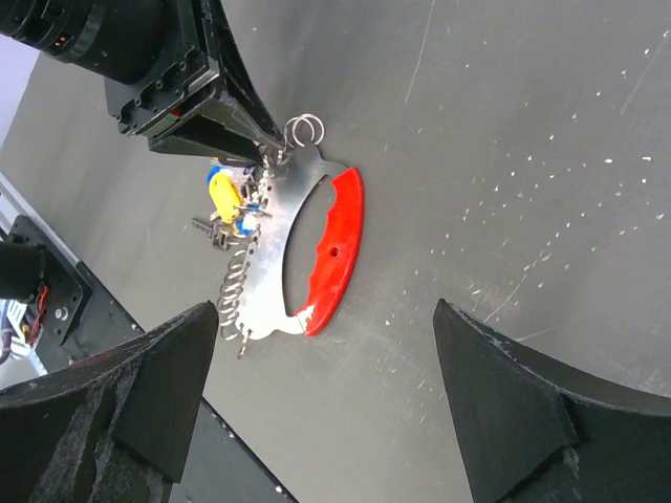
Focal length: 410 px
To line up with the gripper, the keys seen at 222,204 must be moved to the right in this image.
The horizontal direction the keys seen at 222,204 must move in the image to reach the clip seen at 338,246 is right.
